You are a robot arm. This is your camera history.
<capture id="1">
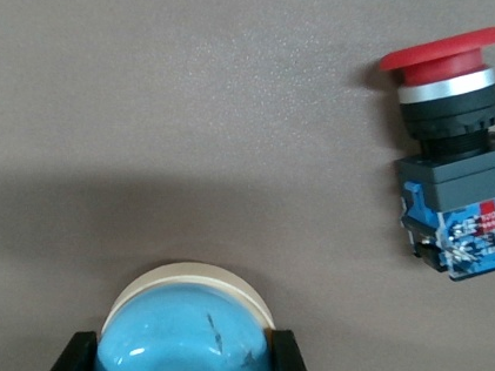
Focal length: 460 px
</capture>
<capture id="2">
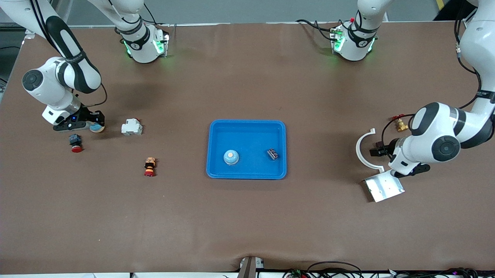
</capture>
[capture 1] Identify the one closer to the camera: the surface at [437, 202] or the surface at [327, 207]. The surface at [437, 202] is closer to the camera.
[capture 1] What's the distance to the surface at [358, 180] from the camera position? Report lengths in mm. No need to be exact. About 175 mm.
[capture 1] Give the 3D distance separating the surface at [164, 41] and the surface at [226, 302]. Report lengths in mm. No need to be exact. I get 94 mm.
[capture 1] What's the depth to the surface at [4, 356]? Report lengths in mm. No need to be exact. Estimated at 169 mm.
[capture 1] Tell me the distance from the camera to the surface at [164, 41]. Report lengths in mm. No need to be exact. The surface at [164, 41] sits about 163 mm away.
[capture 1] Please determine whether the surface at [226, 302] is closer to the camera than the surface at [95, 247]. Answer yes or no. yes
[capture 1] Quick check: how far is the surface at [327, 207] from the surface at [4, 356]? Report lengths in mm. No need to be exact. About 138 mm, straight-line.
